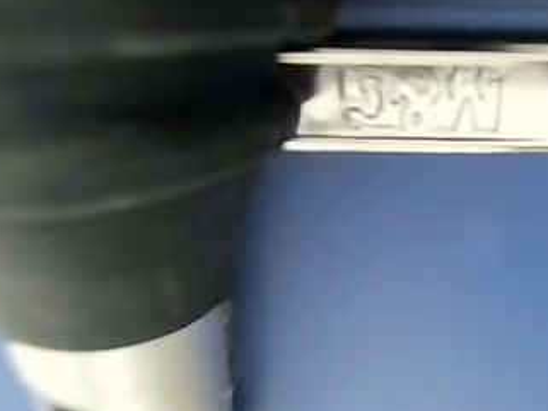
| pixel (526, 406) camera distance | 89 millimetres |
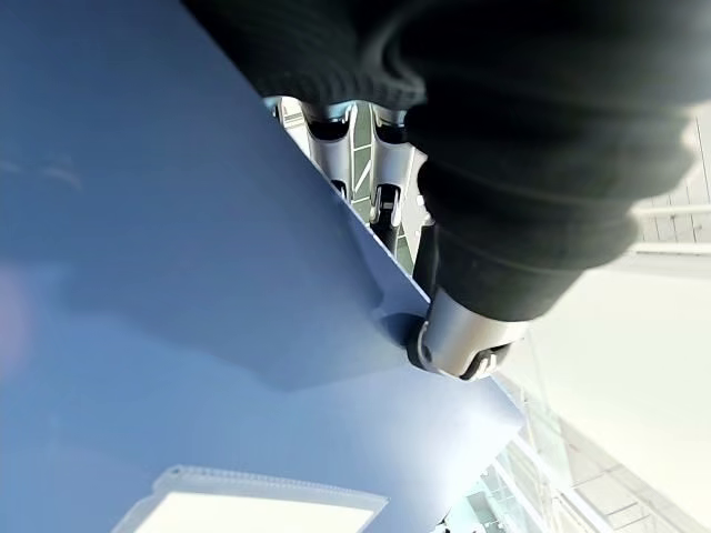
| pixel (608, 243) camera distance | 61 millimetres |
